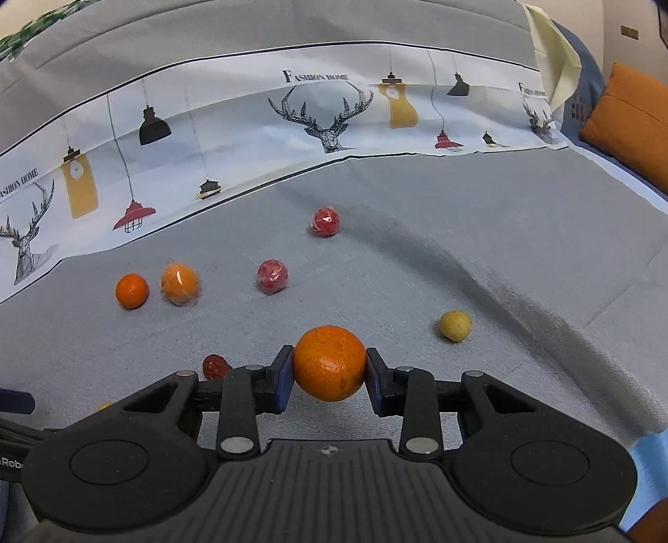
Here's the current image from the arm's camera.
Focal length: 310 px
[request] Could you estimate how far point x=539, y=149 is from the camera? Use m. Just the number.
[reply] 0.60
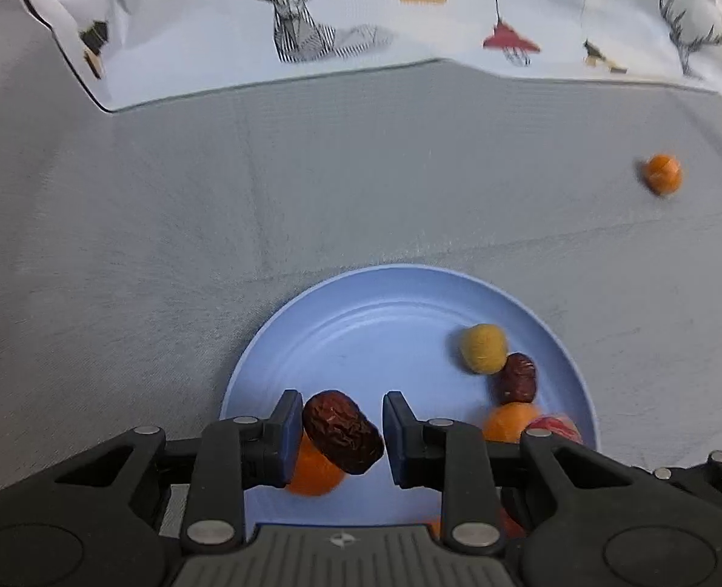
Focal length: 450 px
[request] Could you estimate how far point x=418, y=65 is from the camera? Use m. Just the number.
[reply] 0.40
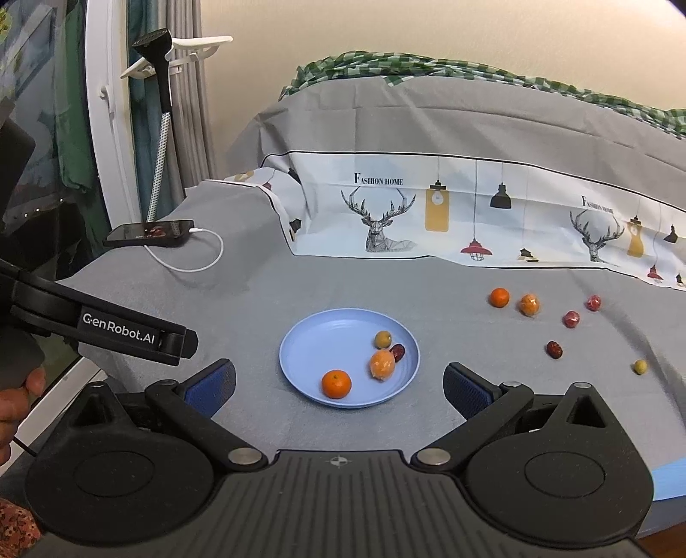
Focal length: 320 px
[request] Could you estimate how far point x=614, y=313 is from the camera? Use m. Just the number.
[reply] 0.48
